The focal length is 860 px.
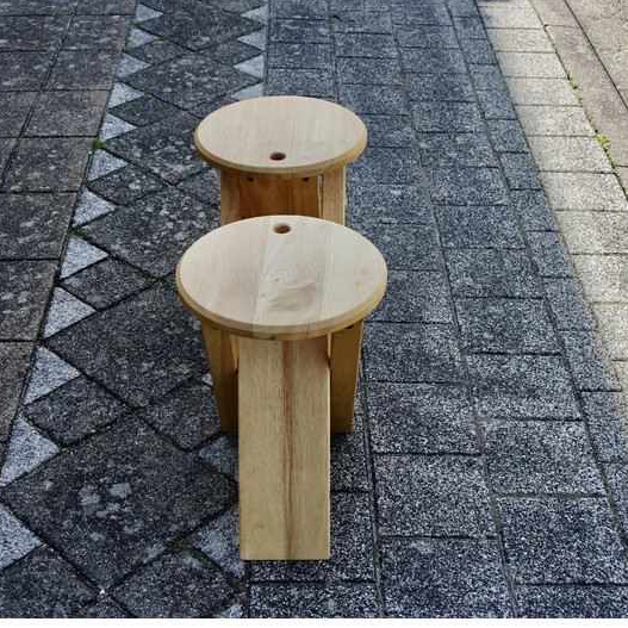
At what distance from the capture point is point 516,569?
271 cm

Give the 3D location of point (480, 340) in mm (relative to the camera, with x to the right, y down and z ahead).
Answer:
(671, 105, 3483)

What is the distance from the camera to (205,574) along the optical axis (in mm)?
2658

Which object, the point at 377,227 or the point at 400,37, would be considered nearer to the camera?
the point at 377,227

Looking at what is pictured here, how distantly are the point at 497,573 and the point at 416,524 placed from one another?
0.95ft

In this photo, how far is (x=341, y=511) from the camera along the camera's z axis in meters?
2.86

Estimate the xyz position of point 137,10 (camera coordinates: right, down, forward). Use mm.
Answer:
(-1233, -2125, 5907)

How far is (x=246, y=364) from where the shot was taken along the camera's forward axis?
101 inches

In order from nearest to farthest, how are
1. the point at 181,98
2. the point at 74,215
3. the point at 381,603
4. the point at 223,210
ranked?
the point at 381,603, the point at 223,210, the point at 74,215, the point at 181,98

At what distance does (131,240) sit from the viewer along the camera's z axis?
3.93 metres

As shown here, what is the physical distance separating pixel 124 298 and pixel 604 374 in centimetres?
196

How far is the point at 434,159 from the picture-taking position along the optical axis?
4.54m

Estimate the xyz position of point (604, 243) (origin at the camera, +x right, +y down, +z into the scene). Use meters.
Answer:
(1.34, -0.32, 4.00)

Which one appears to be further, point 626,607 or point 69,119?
point 69,119

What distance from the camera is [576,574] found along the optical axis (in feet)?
8.86

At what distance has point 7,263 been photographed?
3776mm

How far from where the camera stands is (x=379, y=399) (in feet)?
10.6

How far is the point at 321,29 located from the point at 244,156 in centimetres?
316

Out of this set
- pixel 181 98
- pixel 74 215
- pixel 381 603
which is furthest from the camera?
pixel 181 98

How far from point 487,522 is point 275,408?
2.69 feet

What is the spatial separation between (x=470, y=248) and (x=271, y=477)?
1761 mm

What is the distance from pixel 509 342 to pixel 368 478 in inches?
36.0

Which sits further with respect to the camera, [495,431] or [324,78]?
[324,78]
